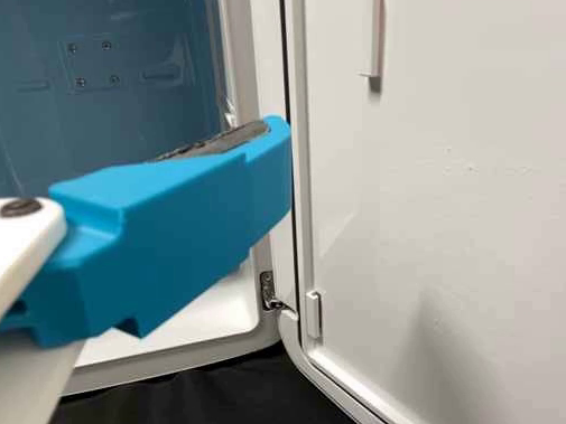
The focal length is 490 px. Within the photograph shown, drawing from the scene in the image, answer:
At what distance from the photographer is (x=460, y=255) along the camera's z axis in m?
0.21

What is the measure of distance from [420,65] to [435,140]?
0.100 feet

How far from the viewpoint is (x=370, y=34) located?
0.21m

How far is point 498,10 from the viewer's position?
0.554 feet

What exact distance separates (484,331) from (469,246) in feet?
0.13

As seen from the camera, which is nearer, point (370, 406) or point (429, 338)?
point (429, 338)

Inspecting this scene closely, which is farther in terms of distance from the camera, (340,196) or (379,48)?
(340,196)

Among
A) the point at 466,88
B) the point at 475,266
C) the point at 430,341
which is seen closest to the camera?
the point at 466,88

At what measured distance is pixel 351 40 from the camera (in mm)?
224

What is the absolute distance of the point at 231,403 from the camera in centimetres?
34.7

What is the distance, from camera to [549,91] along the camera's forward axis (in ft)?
0.54

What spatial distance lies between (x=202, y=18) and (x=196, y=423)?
0.36m

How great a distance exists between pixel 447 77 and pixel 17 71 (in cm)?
40.6

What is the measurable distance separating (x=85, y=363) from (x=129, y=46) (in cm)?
29.1

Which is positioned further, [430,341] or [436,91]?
[430,341]

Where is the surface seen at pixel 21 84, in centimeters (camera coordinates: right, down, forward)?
(-24.0, -11.7, 45.5)

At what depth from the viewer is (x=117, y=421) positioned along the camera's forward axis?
341mm

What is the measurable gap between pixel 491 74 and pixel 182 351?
287 millimetres

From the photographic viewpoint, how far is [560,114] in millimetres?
163

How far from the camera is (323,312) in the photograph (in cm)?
31.5

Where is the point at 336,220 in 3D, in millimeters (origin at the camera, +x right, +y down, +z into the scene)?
(30, 5, 274)

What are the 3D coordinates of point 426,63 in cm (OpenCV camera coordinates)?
(5.7, -5.9, 19.7)

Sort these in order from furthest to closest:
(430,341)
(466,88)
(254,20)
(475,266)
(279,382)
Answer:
(279,382), (254,20), (430,341), (475,266), (466,88)
